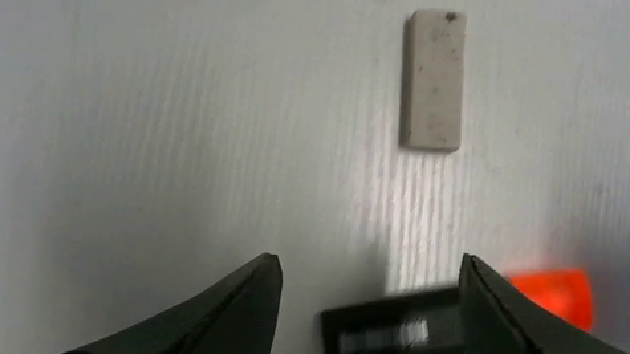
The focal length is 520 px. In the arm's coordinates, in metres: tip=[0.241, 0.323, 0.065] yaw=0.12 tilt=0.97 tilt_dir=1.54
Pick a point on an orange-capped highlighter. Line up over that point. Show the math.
Orange-capped highlighter: at (390, 337)
Spot straight below the gripper: (345, 261)
Error right in the picture ≈ 0.015 m
Error up in the picture ≈ -0.028 m
Picture right, in the arm's axes = (cos(yaw), sin(yaw)) = (cos(0.12), sin(0.12)) = (0.993, 0.120)
Picture up, in the arm's axes = (-sin(yaw), cos(yaw)) = (-0.120, 0.993)
Move = error right × picture right + error up × picture up = 0.015 × (0.993, 0.120) + (-0.028) × (-0.120, 0.993) = (0.018, -0.026) m
Goal = tip + move = (0.241, 0.323) + (0.018, -0.026) = (0.259, 0.297) m
Distance to move = √(0.018² + (-0.026)²) = 0.032 m
Lined up to begin with (within 0.02 m)? 0.032 ≥ 0.02, so no
